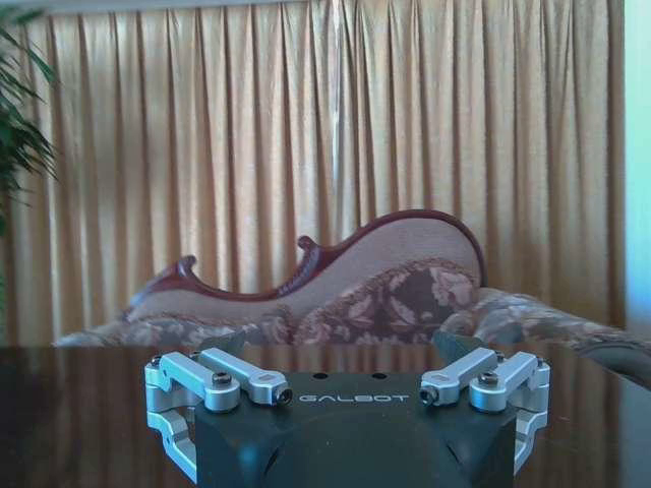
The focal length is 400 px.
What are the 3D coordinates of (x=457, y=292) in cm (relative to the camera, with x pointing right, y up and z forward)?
(51.9, -17.5, 152.0)

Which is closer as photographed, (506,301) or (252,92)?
(506,301)

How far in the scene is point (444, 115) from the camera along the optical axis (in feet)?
7.679

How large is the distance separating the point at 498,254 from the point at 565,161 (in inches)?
26.17

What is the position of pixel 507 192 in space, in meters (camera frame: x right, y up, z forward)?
(1.087, 0.316, 2.321)

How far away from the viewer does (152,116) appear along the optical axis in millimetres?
2400

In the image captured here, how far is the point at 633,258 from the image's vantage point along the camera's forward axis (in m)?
1.833

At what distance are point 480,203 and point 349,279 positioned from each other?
1056 millimetres

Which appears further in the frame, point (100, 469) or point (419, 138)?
point (419, 138)

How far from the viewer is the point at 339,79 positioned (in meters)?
2.320

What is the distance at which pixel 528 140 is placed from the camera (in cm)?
231.6

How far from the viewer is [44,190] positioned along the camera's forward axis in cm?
243.8

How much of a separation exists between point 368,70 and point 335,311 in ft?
5.014

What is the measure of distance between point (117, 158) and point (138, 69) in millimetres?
550

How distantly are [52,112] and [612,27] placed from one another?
332.5cm

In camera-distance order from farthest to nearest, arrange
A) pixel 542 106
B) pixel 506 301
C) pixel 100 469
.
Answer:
pixel 542 106 → pixel 506 301 → pixel 100 469

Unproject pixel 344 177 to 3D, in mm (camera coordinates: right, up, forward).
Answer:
(135, 405, 2333)

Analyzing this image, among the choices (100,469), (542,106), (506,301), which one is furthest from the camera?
(542,106)

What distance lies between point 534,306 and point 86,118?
8.540 feet

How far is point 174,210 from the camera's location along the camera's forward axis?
2.434 meters

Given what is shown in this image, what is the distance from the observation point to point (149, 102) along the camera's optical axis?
7.864 feet

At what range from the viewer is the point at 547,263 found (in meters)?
2.279
